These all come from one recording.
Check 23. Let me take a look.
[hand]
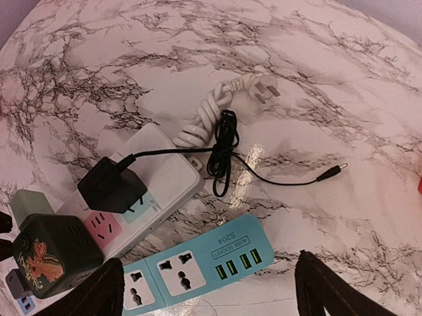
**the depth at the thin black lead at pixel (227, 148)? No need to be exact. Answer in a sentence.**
The estimated depth of the thin black lead at pixel (227, 148) from the camera is 21 cm.

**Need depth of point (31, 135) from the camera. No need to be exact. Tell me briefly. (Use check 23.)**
From the lens, point (31, 135) is about 27 cm away.

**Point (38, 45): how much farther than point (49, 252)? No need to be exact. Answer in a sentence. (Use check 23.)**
Taking point (49, 252) as the reference, point (38, 45) is farther away by 20 cm.

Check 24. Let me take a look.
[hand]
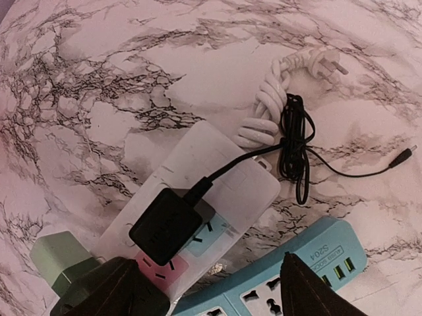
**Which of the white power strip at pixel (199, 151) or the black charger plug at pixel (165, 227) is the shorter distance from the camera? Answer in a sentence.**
In the comparison between the white power strip at pixel (199, 151) and the black charger plug at pixel (165, 227), the closer to the camera is the black charger plug.

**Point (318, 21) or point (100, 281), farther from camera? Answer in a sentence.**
Out of point (318, 21) and point (100, 281), the one further from the camera is point (318, 21).

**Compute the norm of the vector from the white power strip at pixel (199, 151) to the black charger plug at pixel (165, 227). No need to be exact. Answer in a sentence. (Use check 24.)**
Measured point to point, the white power strip at pixel (199, 151) and the black charger plug at pixel (165, 227) are 7 cm apart.

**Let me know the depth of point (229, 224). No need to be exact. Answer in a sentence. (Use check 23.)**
Relative to the camera, point (229, 224) sits at a depth of 18 cm.

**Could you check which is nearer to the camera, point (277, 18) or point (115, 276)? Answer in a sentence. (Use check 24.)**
When point (277, 18) and point (115, 276) are compared by distance to the camera, the closer is point (115, 276).

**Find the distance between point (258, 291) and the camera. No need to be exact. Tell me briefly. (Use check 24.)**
Point (258, 291) has a depth from the camera of 14 cm.

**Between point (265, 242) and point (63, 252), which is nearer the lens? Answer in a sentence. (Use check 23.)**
Comparing point (63, 252) with point (265, 242), the nearer to the camera is point (63, 252).

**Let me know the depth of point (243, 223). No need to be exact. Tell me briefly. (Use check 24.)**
Measured from the camera, point (243, 223) is 15 cm away.

